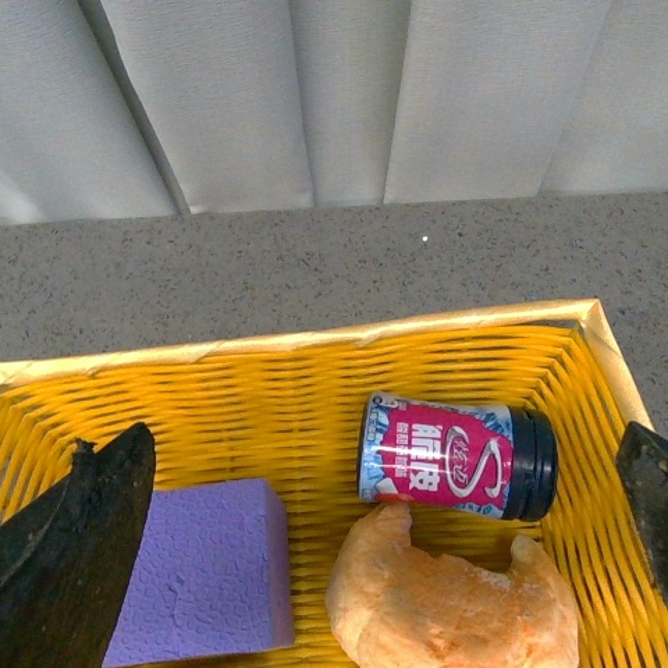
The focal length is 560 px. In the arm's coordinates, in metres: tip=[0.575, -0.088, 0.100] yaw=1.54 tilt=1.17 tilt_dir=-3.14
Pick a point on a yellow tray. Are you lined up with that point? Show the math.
Yellow tray: at (234, 404)
Where the gripper would land, going straight down: (373, 601)
Error right in the picture ≈ -0.062 m
Error up in the picture ≈ 0.088 m
Picture right, in the arm's axes = (cos(yaw), sin(yaw)) = (cos(1.54), sin(1.54)) = (0.031, 1.000)
Picture up, in the arm's axes = (-sin(yaw), cos(yaw)) = (-1.000, 0.031)
Move = error right × picture right + error up × picture up = -0.062 × (0.031, 1.000) + 0.088 × (-1.000, 0.031) = (-0.090, -0.059) m
Goal = tip + move = (0.575, -0.088) + (-0.090, -0.059) = (0.485, -0.147) m
Length of the move = √((-0.090)² + (-0.059)²) = 0.108 m
Lined up (within 0.02 m)? 0.108 ≥ 0.02, so no
